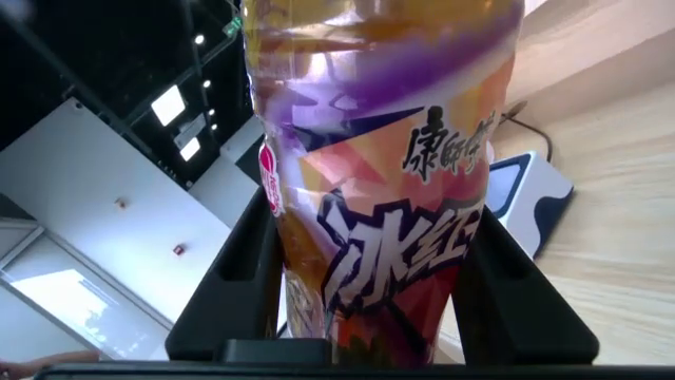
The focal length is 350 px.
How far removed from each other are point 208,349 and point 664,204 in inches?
15.35

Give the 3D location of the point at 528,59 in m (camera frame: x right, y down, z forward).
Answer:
(0.366, -0.246, 0.639)

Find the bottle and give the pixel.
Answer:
(385,179)

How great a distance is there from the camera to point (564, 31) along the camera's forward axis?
0.553 m

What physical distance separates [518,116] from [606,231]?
0.400 m

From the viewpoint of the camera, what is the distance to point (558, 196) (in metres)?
0.389

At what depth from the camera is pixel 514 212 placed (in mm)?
368

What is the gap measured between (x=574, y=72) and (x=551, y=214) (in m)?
0.363

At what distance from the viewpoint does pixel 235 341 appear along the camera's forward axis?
0.063 m

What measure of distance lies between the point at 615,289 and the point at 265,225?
1.058ft

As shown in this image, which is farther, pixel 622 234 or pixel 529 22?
pixel 529 22

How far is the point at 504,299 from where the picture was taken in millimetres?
75

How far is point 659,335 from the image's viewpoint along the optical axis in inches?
9.37

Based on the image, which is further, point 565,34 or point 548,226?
point 565,34

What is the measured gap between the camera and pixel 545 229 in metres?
0.379

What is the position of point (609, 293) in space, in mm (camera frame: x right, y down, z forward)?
(230, 85, 285)

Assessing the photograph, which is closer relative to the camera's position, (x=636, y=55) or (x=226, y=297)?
(x=226, y=297)

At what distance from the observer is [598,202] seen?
36.1cm
